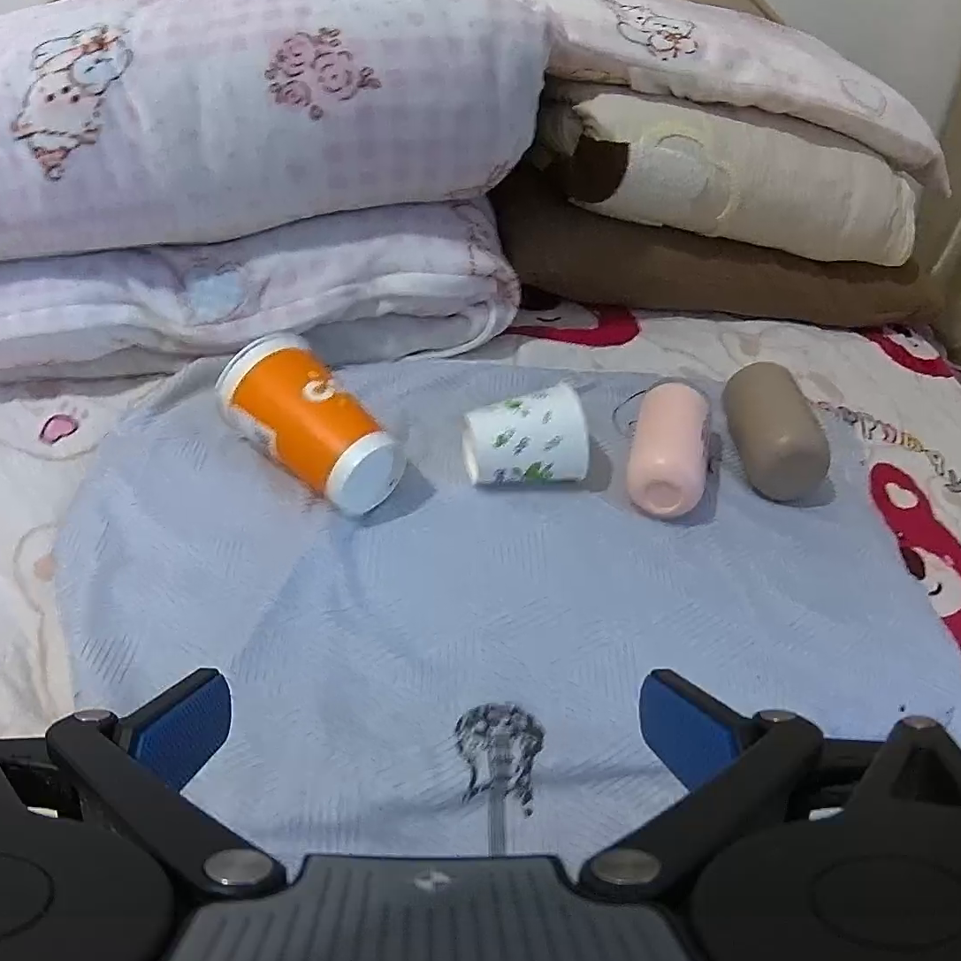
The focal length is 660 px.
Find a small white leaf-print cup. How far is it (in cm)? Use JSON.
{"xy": [525, 437], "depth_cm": 45.6}
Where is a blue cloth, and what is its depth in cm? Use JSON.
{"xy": [520, 612], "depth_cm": 41.6}
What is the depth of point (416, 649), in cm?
39.3
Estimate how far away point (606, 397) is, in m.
0.576
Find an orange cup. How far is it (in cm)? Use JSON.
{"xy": [279, 397], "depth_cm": 44.7}
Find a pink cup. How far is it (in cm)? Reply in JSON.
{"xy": [667, 464], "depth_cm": 44.5}
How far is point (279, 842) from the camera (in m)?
0.309
